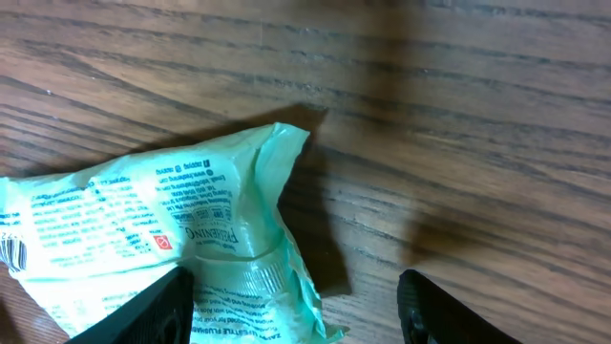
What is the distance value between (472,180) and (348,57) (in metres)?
0.049

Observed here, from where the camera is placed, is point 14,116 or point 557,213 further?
point 14,116

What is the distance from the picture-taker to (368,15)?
7.6 cm

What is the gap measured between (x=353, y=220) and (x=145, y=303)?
0.062 meters

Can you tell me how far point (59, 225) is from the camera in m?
0.102

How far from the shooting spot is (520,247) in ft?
0.306

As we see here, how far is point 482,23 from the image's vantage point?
72mm

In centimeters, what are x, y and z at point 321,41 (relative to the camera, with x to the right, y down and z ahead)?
(0.5, -3.4, 8.1)

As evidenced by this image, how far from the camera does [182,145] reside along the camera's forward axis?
3.97 inches

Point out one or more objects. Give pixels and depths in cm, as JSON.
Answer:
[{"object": "packet", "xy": [142, 229], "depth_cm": 9.7}]

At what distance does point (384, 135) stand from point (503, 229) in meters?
0.047

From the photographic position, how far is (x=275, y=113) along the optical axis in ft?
0.297

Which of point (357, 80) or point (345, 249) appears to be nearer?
point (357, 80)

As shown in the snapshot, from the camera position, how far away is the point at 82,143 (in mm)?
108

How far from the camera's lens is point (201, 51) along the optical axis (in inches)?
3.43

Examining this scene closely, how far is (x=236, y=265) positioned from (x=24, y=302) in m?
0.140

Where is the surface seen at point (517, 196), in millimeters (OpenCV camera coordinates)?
(61, 7, 87)
